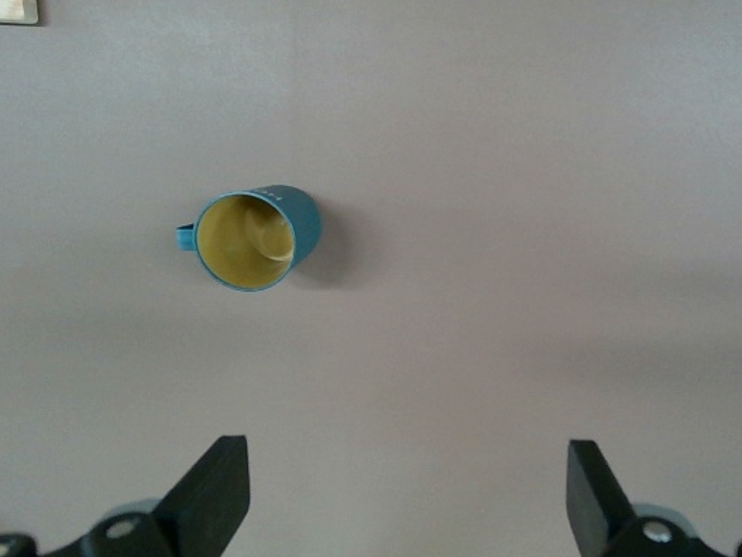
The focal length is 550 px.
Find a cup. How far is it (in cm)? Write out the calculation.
Location: (250, 236)
Endpoints: (208, 271), (305, 193)
Size in the image = sqrt((305 - 208)**2 + (271 - 193)**2) = 124 px
Real size ~ 11.1 cm
Depth = focal length * real size / size in the image = 550 * 11.1 / 124 = 49.2 cm
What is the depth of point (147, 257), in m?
0.54
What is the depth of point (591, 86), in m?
0.49
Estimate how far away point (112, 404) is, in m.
0.57
